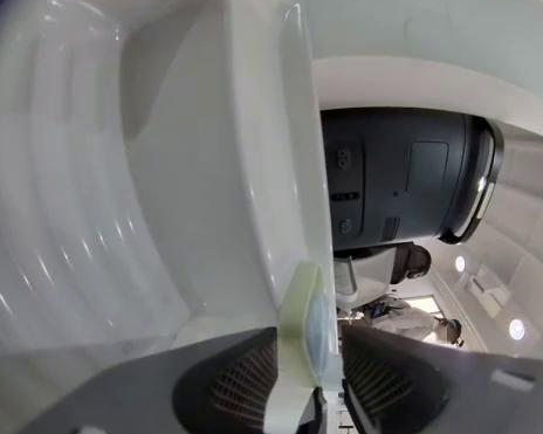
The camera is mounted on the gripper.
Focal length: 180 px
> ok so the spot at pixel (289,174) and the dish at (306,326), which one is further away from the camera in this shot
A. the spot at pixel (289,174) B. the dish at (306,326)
A.
